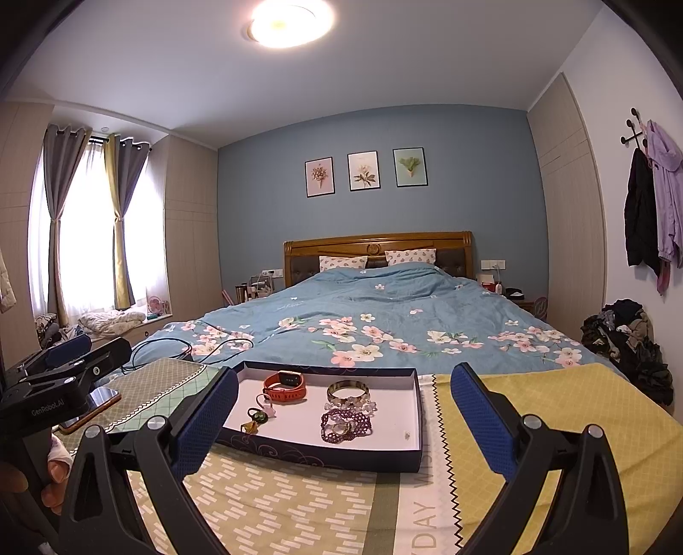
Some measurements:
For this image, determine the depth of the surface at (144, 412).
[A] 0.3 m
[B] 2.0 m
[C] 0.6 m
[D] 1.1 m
A

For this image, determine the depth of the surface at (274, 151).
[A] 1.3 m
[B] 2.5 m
B

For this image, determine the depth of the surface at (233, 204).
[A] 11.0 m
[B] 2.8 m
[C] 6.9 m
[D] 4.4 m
B

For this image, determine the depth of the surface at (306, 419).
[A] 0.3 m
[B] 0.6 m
A

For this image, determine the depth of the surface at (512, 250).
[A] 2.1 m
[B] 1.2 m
A

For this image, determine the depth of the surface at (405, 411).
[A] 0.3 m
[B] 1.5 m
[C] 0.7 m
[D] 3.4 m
A

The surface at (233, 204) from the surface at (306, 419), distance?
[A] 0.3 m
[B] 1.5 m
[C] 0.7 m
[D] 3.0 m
D

